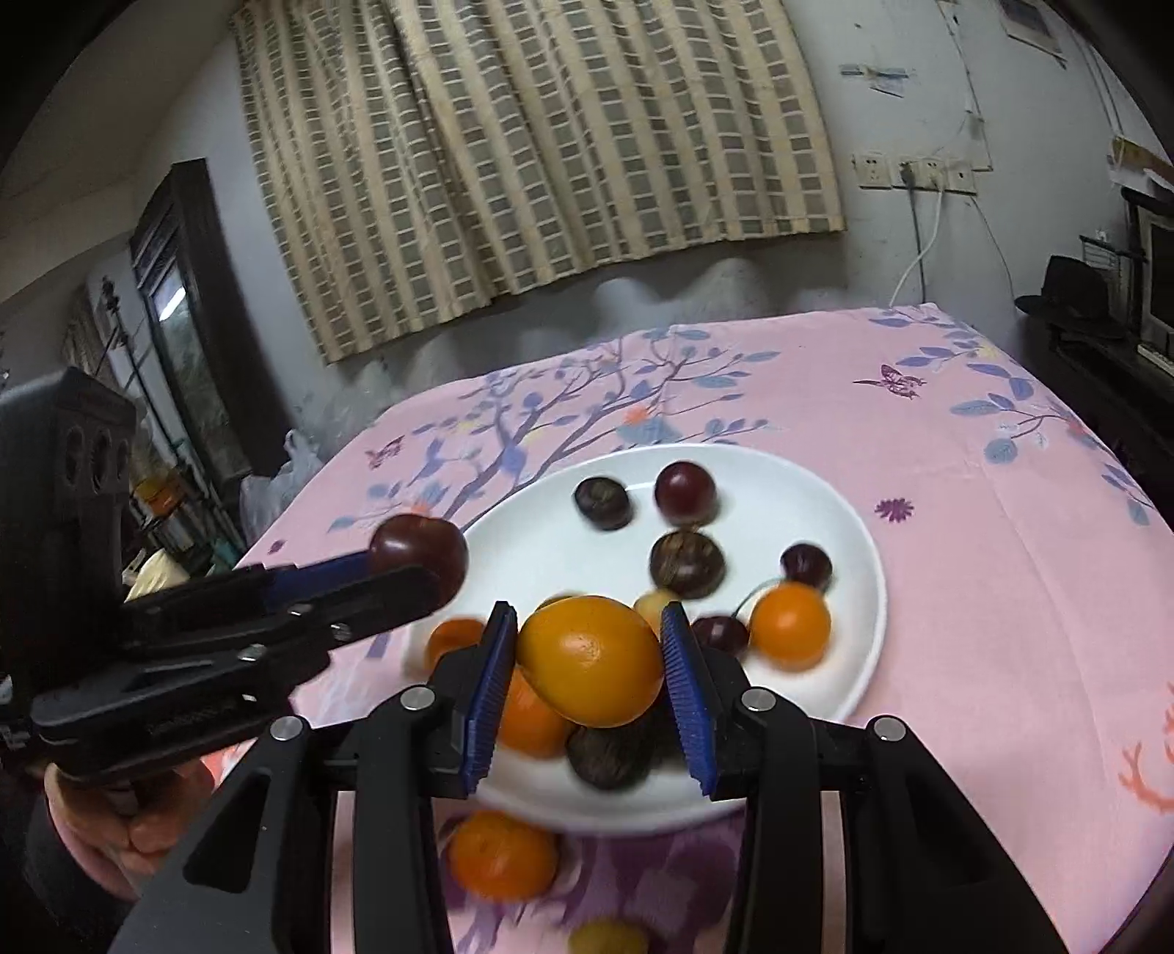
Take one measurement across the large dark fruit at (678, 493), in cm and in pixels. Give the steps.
Real size ≈ 3.8 cm
Edge pixels: (654, 493), (716, 493)
Size in the image = 716 - 654 = 62 px
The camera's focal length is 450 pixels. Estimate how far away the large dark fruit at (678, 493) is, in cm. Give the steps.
Depth = focal length × real size / size in the image = 450 × 3.8 / 62 = 27.6 cm
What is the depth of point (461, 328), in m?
1.11
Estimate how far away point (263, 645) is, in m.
0.09
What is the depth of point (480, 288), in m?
0.86
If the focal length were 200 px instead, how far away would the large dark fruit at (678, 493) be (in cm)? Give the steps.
Depth = focal length × real size / size in the image = 200 × 3.8 / 62 = 12.3 cm
